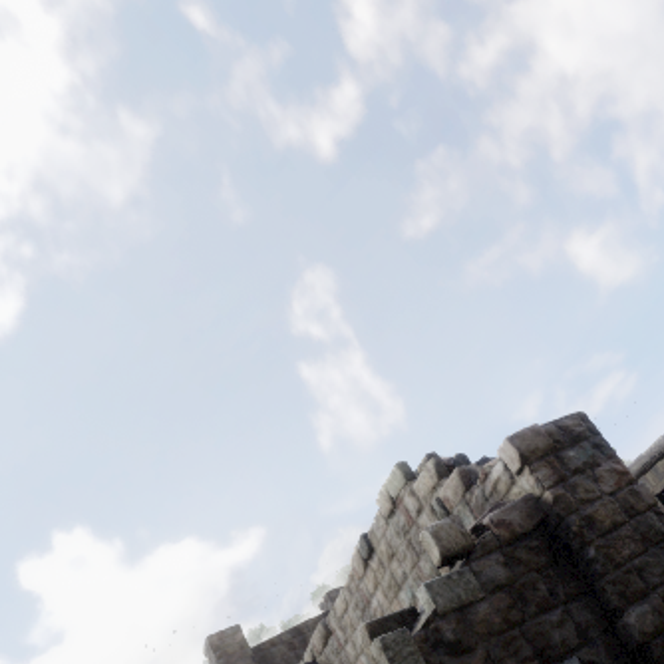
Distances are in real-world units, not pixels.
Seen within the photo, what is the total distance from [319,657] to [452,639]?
961cm

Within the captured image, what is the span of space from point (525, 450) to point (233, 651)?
20.7 meters

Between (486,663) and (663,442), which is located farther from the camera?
(663,442)

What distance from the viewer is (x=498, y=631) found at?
5.40 metres

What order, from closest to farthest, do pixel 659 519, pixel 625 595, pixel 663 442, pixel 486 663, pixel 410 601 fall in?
pixel 486 663 < pixel 625 595 < pixel 659 519 < pixel 410 601 < pixel 663 442

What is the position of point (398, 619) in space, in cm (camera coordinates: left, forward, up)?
(-65, 584, -283)

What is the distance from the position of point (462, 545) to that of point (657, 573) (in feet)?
6.84

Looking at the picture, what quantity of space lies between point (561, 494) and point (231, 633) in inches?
829

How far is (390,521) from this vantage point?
9.89 metres

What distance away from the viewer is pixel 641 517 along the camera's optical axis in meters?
6.32

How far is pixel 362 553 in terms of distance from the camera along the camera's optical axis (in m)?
10.8

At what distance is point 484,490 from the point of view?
732cm

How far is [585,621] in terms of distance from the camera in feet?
18.4

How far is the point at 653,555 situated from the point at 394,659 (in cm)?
303

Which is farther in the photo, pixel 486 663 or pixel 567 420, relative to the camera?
pixel 567 420

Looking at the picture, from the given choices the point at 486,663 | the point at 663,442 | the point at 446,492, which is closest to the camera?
the point at 486,663

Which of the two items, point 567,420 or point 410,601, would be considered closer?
point 567,420

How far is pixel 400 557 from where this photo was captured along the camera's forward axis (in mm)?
9768

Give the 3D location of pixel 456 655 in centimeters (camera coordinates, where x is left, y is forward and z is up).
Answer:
(-109, 518, -289)

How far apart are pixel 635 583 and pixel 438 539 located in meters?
2.05

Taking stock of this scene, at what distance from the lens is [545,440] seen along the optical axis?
270 inches

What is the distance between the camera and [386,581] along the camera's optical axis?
1031cm

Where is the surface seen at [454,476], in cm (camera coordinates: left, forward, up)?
(-167, 827, -199)
